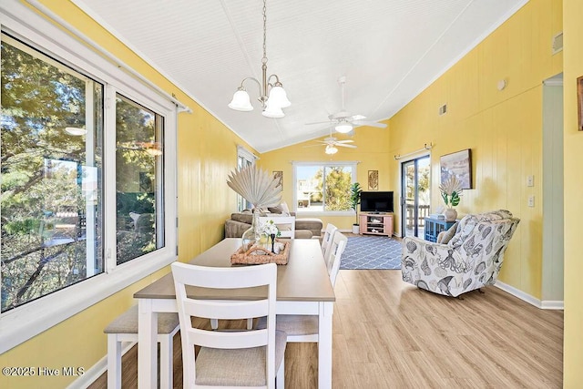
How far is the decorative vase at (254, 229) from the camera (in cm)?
203.3
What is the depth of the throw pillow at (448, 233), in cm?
345.3
